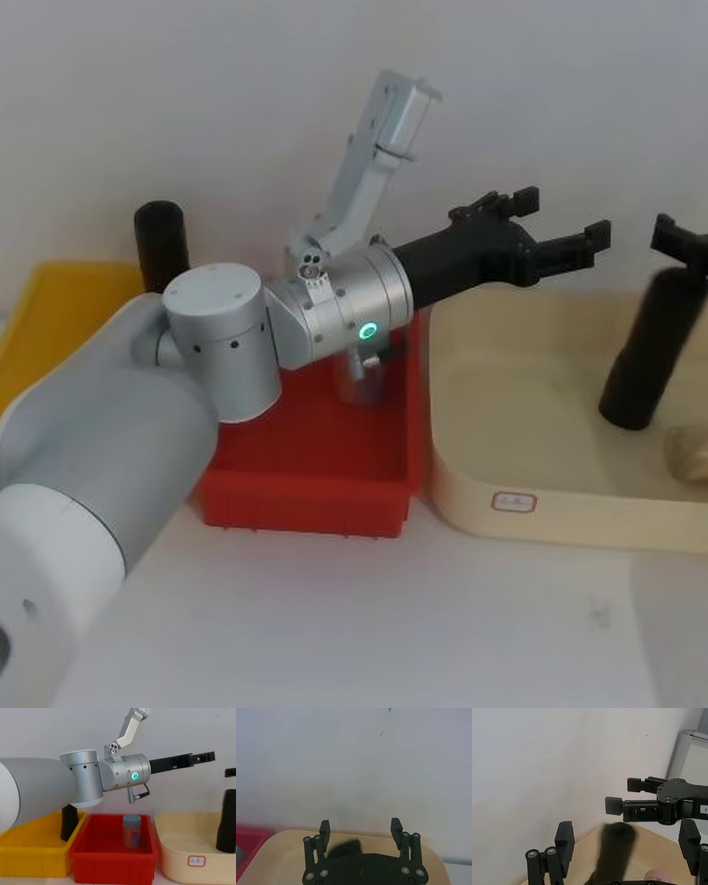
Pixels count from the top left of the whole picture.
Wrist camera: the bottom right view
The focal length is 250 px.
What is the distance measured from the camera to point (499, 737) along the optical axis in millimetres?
225

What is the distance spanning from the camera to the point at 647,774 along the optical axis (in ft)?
1.834

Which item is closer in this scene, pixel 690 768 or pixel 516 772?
pixel 516 772

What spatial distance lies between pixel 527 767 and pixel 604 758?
14.7cm

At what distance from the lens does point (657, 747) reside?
1.783 ft

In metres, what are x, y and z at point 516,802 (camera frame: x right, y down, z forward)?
(-0.076, 0.007, 0.271)

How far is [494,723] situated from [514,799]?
0.082 meters

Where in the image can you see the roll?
[612, 853]

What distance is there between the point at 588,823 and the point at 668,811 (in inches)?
8.04

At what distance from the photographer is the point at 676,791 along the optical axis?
0.249m

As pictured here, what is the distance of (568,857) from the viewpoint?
160 mm

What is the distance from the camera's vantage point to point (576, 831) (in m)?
0.395

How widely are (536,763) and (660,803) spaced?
0.444ft

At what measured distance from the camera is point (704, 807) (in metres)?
0.229

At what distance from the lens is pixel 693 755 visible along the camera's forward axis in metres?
0.638

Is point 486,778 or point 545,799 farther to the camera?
point 545,799

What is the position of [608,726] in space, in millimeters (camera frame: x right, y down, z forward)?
(27, -99, 355)

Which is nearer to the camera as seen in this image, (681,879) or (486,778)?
(486,778)
